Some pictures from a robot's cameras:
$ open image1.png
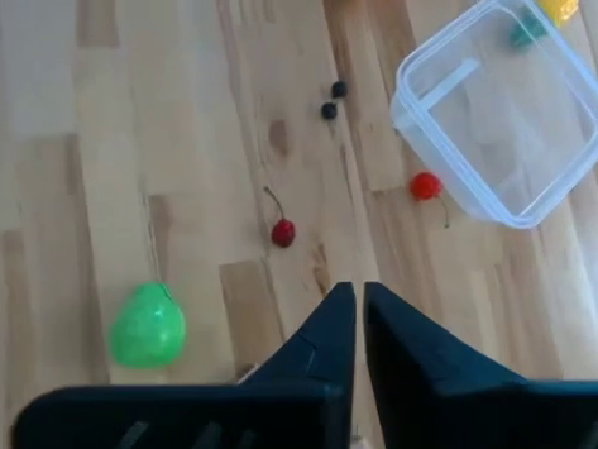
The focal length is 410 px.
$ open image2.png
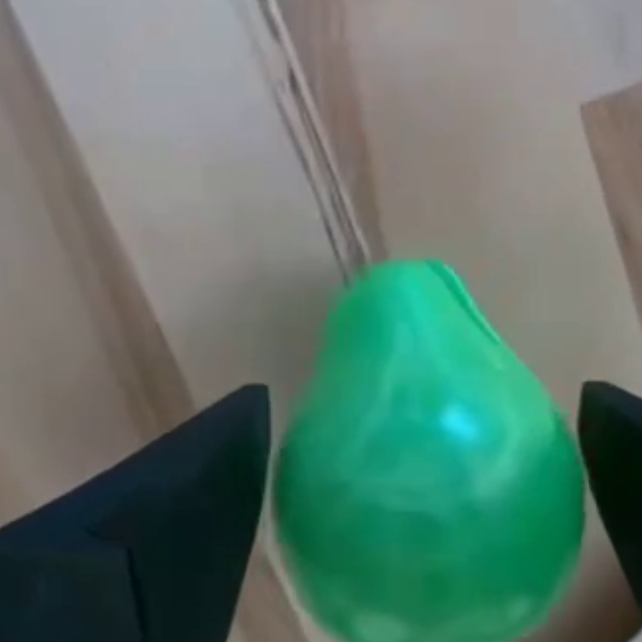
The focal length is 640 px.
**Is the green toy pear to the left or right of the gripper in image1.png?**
left

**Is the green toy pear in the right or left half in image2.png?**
right

